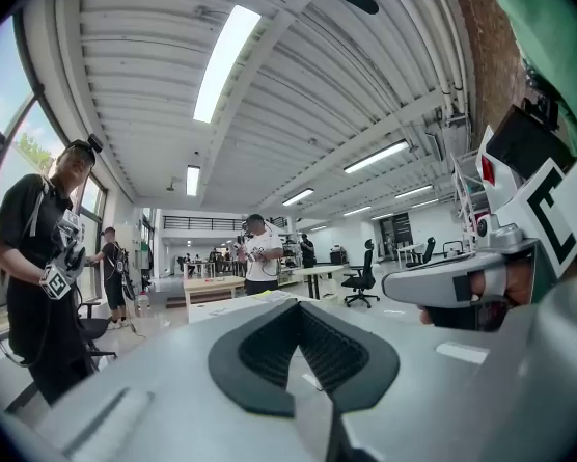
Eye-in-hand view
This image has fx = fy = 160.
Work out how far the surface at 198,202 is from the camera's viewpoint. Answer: 4053 millimeters
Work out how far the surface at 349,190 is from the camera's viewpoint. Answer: 4489 millimeters
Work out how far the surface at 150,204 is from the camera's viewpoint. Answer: 3459 millimeters
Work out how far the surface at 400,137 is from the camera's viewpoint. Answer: 2118 millimeters
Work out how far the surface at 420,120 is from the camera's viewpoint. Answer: 1660 millimeters
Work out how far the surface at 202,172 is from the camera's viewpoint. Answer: 2756 millimeters
